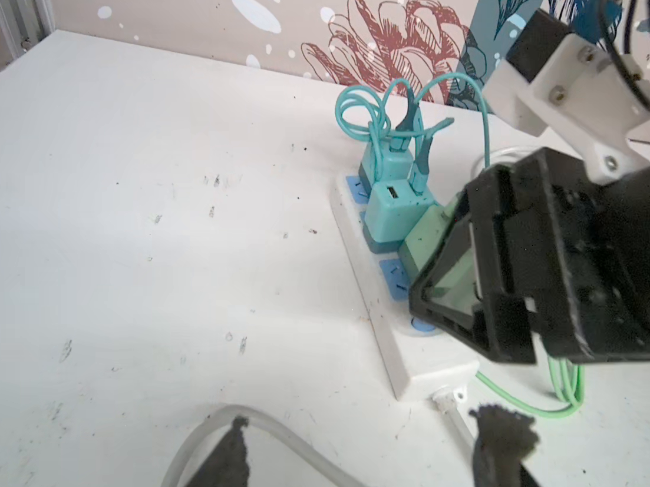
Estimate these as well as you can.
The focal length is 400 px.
> What advance is still needed to bring the fingertips level with the white power strip?
1: 203 millimetres
2: 116 millimetres
3: 623 millimetres
4: 355 millimetres
2
> Are you pointing at the white power strip closely enough that the miss is under 50 millimetres?
1: Yes
2: No
2
